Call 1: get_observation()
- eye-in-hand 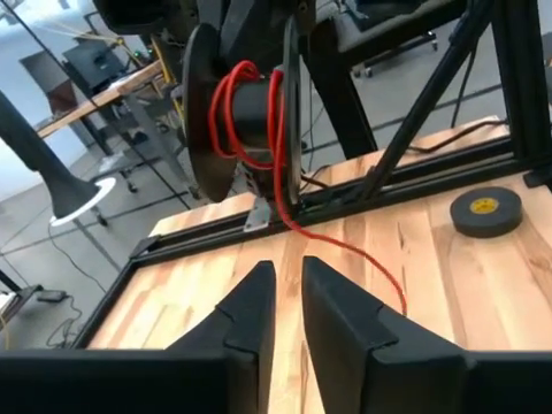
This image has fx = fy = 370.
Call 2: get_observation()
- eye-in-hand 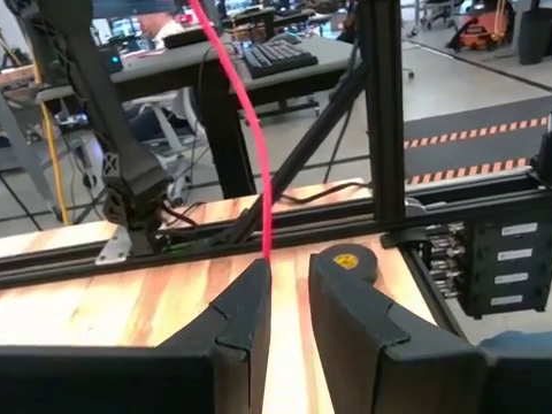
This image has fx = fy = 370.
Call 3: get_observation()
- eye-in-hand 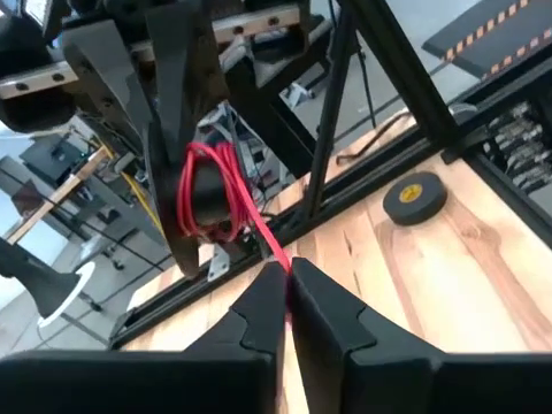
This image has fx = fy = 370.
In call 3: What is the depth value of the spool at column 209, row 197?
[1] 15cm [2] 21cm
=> 1
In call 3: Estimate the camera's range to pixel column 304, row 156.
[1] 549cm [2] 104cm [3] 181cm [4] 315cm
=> 2
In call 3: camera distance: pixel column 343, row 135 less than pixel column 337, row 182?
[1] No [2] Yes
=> 1
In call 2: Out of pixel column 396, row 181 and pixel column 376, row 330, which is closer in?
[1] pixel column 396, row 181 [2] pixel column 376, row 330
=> 2
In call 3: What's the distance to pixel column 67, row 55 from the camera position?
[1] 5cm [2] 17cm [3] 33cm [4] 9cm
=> 2
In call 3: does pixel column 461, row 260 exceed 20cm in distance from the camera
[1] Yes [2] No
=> 1
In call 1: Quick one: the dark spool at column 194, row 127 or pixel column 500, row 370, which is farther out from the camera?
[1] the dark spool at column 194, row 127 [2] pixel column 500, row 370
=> 1
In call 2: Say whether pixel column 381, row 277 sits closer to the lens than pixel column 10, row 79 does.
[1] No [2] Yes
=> 2
